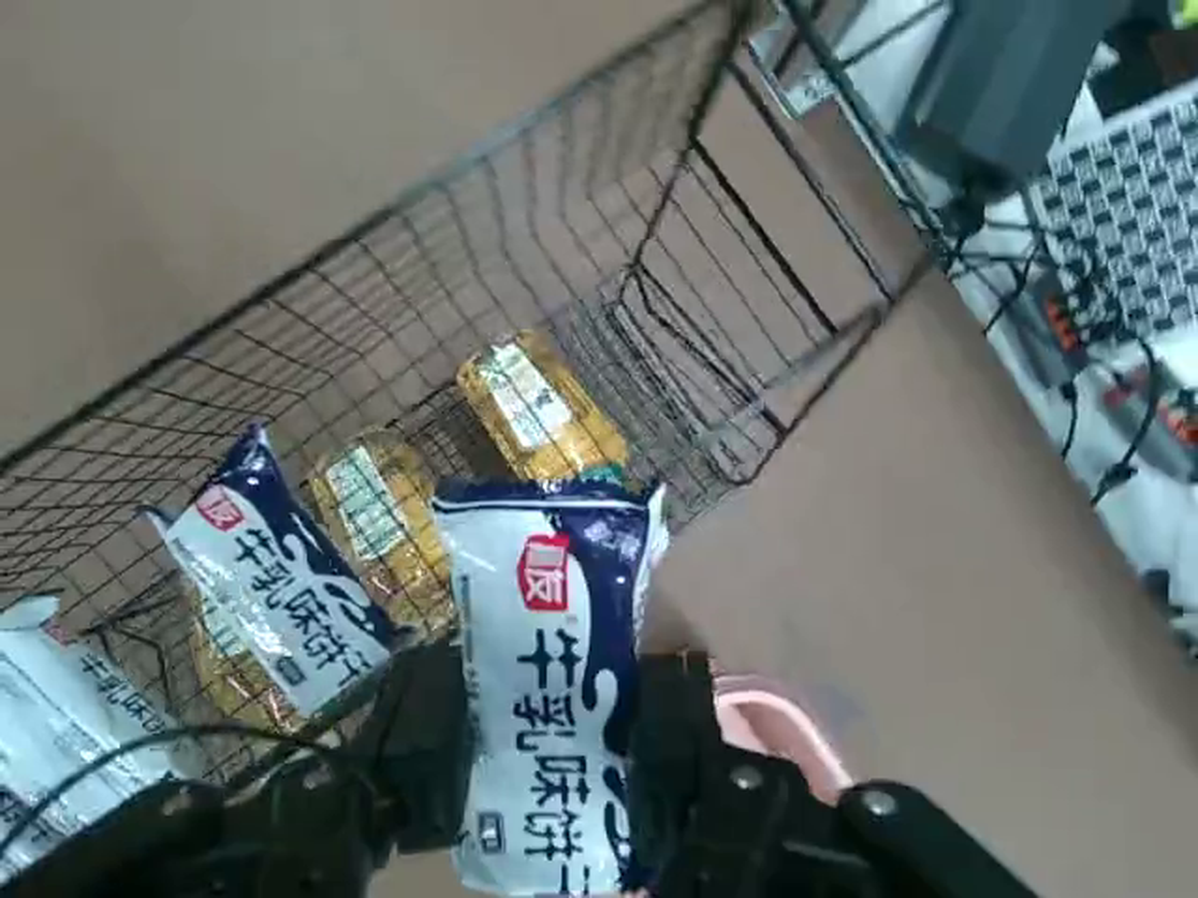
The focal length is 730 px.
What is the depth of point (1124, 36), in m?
0.625
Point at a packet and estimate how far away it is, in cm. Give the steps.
Position in the image: (289, 607)
Opposite edges: (202, 486), (341, 691)
Size in the image = sqrt((341 - 202)^2 + (691 - 486)^2) = 248 px
Real size: about 8.1 cm
Depth = focal length * real size / size in the image = 730 * 8.1 / 248 = 23.8 cm
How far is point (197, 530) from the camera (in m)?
0.232
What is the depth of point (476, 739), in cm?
12.1
